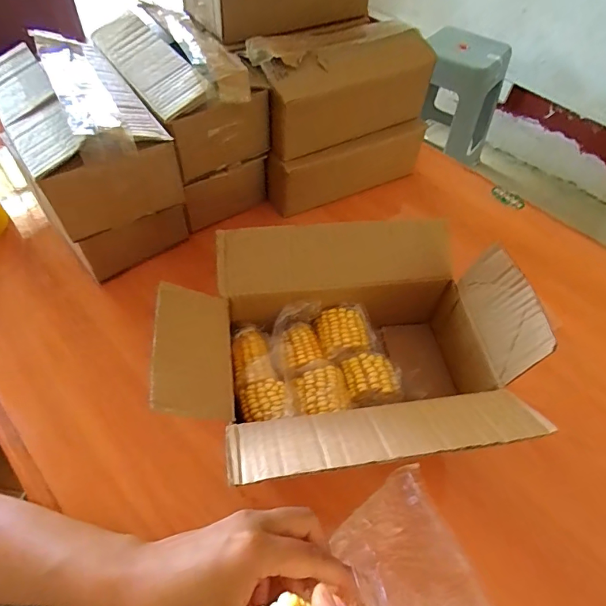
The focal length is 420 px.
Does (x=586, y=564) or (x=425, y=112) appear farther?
(x=425, y=112)

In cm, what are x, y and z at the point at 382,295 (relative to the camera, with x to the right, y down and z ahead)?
(7.4, -0.7, 39.4)

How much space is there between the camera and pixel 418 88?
0.495 metres

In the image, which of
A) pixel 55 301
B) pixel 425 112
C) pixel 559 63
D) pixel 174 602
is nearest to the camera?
pixel 174 602

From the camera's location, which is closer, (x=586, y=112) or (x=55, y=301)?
(x=55, y=301)

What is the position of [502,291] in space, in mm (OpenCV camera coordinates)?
(159, -9, 336)

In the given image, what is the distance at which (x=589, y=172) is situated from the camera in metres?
1.741

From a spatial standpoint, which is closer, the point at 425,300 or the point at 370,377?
the point at 370,377

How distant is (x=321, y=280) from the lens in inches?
14.46

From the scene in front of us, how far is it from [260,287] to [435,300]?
0.167 meters

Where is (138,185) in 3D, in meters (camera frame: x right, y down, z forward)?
(-0.147, -0.104, 0.375)

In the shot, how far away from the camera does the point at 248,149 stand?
45.7 cm

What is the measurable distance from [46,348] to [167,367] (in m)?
0.188

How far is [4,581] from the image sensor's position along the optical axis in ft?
0.851

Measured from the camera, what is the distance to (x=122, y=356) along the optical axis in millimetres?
394

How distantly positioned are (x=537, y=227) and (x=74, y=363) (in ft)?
1.834

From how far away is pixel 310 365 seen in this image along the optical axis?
1.159 feet

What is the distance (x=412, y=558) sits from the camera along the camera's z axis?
0.896 feet

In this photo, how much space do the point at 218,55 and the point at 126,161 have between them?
16.2 cm

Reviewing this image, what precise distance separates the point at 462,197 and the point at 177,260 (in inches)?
14.77

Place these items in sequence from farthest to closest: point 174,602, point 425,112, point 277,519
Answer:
1. point 425,112
2. point 277,519
3. point 174,602

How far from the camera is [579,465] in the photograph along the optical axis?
0.368 meters

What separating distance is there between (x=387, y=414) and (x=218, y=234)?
0.200 meters
